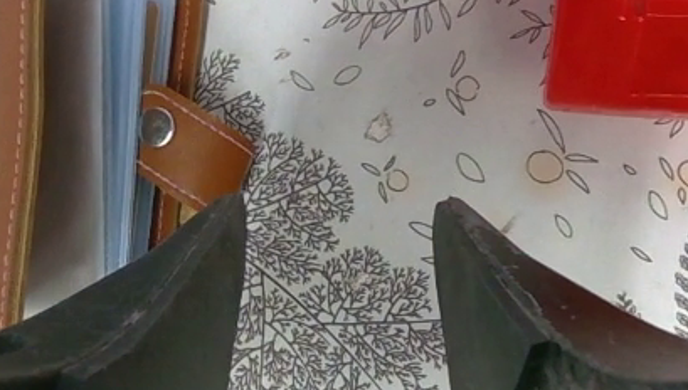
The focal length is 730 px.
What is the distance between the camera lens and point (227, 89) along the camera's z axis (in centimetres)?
19.1

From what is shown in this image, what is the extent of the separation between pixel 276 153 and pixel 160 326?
0.349ft

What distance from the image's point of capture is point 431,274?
0.180 metres

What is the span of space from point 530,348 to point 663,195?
10.8 centimetres

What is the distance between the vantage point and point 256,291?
0.622 ft

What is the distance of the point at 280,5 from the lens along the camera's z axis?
18.8 centimetres

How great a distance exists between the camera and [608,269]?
0.172 meters

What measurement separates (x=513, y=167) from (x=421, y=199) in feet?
0.078

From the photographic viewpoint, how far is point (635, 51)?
131mm

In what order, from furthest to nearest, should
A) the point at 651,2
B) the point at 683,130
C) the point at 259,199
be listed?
the point at 259,199 > the point at 683,130 > the point at 651,2

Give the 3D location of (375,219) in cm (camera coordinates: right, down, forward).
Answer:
(0.8, 0.6, 18.3)

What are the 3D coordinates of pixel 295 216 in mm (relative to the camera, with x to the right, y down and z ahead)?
(-12, 5, 187)

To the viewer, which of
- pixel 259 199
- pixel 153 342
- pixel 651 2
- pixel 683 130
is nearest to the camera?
pixel 153 342

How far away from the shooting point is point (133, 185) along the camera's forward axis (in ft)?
0.577

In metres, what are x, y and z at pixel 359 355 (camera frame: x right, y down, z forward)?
(0.004, 0.039, 0.184)

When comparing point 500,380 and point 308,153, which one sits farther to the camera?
point 308,153

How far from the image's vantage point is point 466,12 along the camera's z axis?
178 mm

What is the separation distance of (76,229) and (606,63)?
121 mm

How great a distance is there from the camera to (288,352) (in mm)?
188

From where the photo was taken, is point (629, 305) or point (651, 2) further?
point (629, 305)

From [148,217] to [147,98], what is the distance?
1.20 inches

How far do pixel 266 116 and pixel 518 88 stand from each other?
6.4cm

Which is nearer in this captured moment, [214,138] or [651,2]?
[651,2]
